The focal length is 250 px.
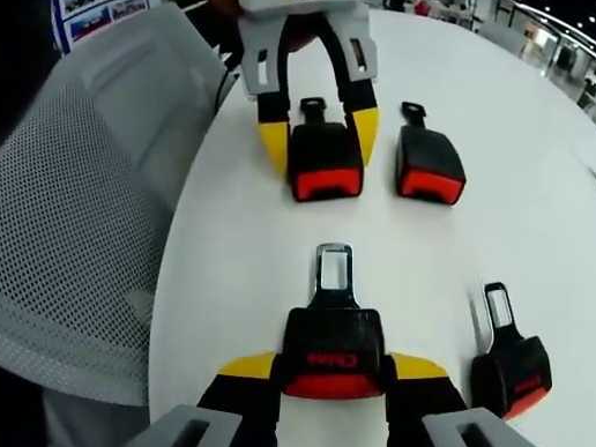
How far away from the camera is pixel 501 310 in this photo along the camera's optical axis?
0.388ft

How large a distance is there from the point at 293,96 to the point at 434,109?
18.4cm

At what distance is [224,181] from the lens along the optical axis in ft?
0.697

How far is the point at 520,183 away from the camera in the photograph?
183 millimetres

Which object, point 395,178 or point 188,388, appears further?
point 395,178

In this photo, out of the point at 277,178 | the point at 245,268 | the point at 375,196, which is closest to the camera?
the point at 245,268

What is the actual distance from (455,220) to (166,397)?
0.824 feet

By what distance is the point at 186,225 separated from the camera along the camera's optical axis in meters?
0.190

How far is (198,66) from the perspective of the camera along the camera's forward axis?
28.5cm

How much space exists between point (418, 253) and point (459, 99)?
0.946ft

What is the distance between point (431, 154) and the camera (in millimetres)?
167

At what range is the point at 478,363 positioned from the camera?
97mm

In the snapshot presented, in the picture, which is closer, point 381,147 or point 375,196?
point 375,196

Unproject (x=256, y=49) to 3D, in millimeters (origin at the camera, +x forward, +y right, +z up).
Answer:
(145, -33, 127)

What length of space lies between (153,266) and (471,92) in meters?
0.502

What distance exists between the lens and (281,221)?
0.597ft

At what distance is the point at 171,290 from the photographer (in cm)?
16.0

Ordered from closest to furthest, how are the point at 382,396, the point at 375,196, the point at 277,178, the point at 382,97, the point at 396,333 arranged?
the point at 382,396, the point at 396,333, the point at 375,196, the point at 277,178, the point at 382,97

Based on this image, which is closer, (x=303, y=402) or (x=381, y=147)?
(x=303, y=402)

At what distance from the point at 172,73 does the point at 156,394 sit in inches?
13.29

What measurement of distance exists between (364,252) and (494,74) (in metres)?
0.635

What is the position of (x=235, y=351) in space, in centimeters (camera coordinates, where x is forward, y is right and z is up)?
(13.3, -4.0, -7.7)

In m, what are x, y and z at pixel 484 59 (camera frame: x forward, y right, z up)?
(0.456, 0.542, 0.520)
